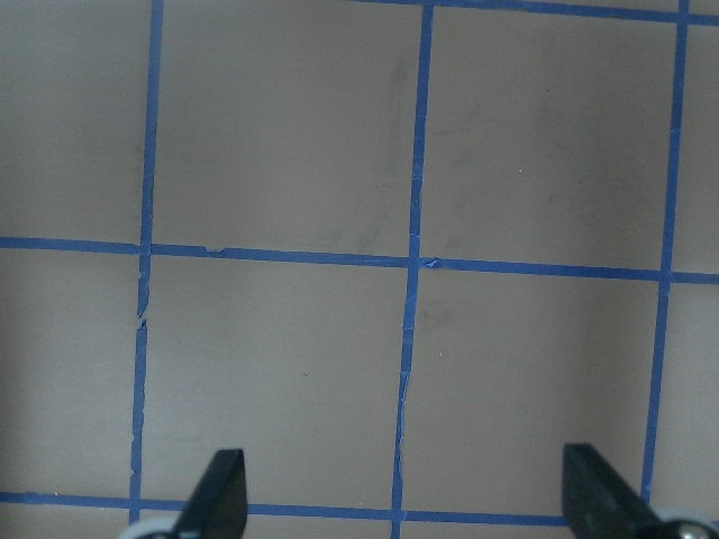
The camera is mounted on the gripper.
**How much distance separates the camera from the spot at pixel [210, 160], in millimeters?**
473 mm

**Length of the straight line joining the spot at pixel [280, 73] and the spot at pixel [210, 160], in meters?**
0.100 m

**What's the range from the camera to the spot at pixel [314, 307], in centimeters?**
48.1 cm

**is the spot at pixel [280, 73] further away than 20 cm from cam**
yes

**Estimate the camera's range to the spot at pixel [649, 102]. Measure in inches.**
18.9 in

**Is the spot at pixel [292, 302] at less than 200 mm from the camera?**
no

